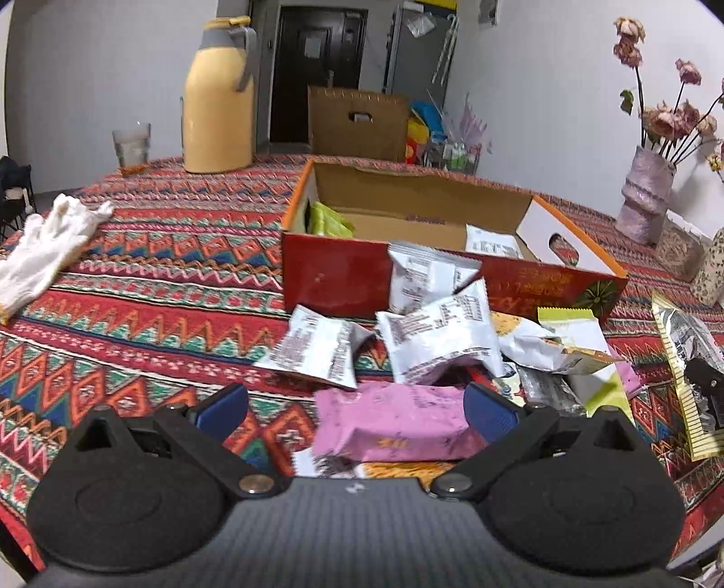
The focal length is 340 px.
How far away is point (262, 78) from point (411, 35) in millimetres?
2152

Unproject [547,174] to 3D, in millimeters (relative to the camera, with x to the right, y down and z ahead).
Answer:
(838, -563, 1240)

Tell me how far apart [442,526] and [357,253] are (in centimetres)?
19.5

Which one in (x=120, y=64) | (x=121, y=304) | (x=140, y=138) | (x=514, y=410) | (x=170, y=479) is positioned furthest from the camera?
(x=120, y=64)

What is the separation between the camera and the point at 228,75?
1.522 ft

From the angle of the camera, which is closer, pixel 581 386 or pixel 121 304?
pixel 581 386

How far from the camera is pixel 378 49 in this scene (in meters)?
3.68

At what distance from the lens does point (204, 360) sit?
0.21 meters

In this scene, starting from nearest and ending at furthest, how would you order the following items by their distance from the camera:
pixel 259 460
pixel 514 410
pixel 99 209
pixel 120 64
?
pixel 514 410
pixel 259 460
pixel 99 209
pixel 120 64

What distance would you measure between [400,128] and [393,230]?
37.65 inches

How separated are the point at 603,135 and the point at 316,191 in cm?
111.9

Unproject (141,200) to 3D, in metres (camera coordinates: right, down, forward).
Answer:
(-0.338, -0.161, 0.439)

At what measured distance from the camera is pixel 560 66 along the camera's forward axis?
3.301 feet

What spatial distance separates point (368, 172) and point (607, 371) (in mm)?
350

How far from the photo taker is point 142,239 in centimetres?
33.7

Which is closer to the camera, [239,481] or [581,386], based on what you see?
[239,481]

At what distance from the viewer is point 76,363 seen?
0.18 meters

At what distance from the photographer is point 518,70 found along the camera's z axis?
1.37 meters

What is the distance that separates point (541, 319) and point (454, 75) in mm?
2954

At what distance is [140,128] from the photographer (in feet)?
1.67

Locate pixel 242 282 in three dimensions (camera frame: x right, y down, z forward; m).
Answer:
(-0.102, -0.018, 0.290)

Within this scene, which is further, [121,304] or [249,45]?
[249,45]

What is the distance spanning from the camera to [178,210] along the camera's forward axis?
0.41m
